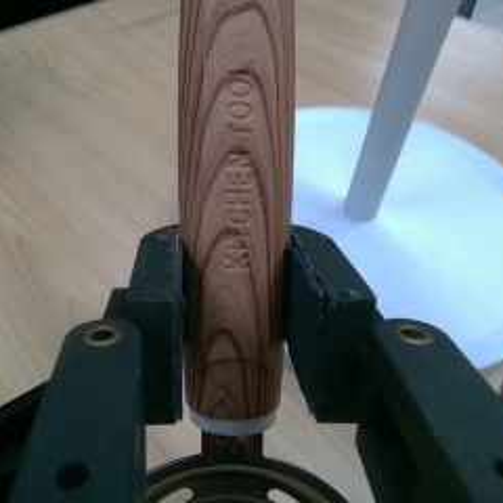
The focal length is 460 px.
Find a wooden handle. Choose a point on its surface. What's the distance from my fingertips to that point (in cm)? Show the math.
Where the fingertips would meet: pixel (242, 277), depth: about 11.2 cm
Wooden handle: pixel (235, 34), depth: about 8.3 cm
Forward = object depth - fingertip depth = 8.3 - 11.2 = -2.9 cm
Right of the fingertips: about -0.3 cm
Down from the fingertips: about -4.6 cm
Straight-line distance = sqrt(forward^2 + right^2 + down^2) = sqrt((-2.9)^2 + (-0.3)^2 + (-4.6)^2) = 5.4 cm
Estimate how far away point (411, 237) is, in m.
0.249
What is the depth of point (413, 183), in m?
0.277
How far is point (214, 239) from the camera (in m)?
0.090
